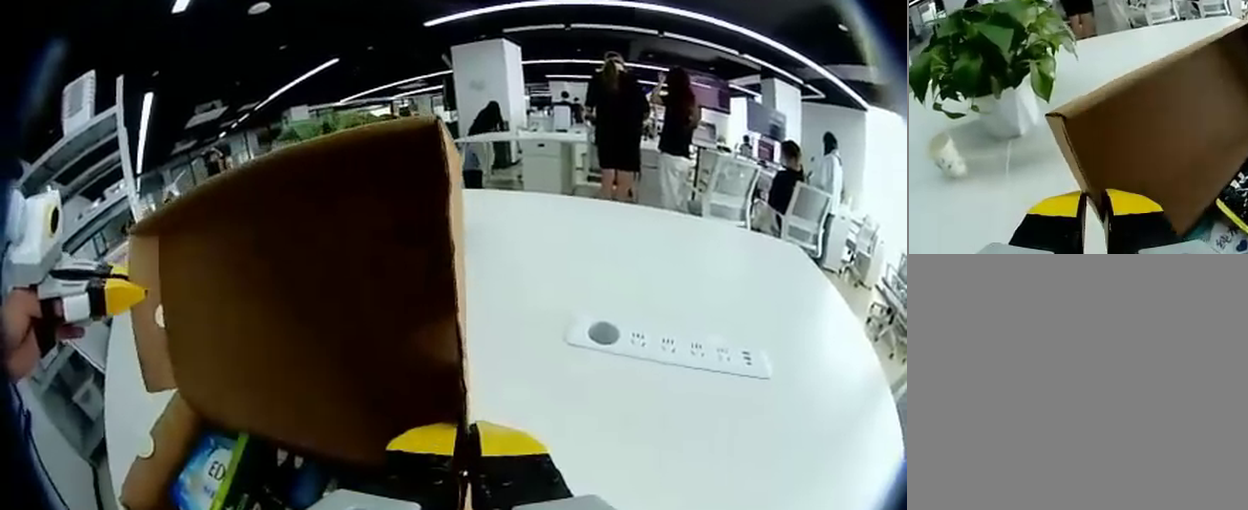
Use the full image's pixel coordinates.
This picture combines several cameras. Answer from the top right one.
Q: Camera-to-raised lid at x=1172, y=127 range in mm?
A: Estimated at 163 millimetres.
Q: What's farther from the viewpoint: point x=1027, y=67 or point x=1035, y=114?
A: The farther one is point x=1035, y=114.
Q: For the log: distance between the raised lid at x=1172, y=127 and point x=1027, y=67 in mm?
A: Just about 318 millimetres.
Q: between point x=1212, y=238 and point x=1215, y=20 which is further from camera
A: I think point x=1215, y=20.
